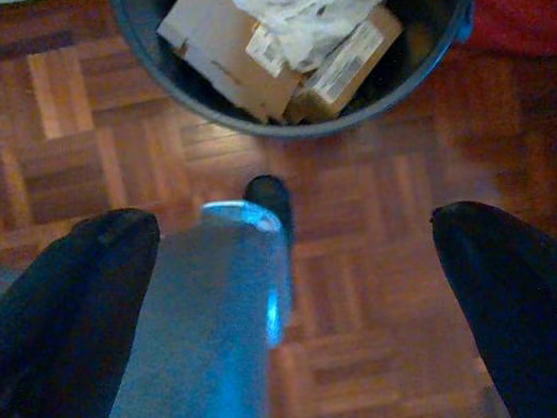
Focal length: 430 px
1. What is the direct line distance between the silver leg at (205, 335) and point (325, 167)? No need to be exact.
Roughly 50cm in a straight line.
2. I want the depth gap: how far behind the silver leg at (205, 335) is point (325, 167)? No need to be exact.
Point (325, 167) is farther by 48cm.
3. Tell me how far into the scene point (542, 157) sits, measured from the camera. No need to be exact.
Somewhere near 59cm.
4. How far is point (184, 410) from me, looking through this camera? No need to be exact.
It's roughly 11cm from the lens.
